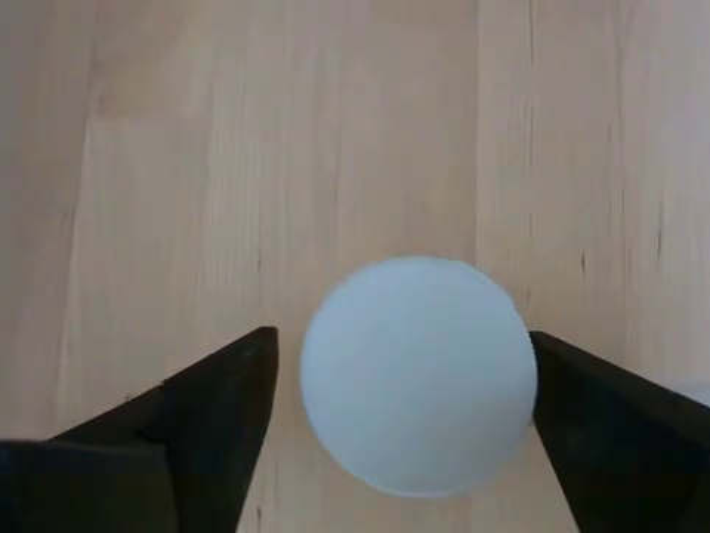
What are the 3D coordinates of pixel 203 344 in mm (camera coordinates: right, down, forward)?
(-52, 27, 165)

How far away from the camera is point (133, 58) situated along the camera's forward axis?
182 mm

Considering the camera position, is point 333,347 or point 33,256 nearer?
point 333,347

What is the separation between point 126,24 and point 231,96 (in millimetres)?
54

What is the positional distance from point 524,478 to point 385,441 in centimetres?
7.1

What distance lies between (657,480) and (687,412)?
0.011 m

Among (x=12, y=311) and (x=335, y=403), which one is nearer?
(x=335, y=403)

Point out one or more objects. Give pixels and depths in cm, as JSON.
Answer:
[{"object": "cap", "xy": [419, 375], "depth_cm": 10.8}]

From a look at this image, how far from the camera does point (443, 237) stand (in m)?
0.162

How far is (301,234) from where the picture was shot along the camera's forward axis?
167 mm

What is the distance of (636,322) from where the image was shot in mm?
152

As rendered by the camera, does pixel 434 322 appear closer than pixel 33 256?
Yes

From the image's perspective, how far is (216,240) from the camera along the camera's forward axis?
0.557 ft

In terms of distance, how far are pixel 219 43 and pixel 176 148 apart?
4.3cm

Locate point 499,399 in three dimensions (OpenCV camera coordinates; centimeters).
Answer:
(3.2, 2.9, 10.6)

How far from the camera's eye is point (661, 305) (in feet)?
0.500

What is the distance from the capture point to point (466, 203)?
0.163 metres

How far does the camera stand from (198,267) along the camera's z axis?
16.9cm
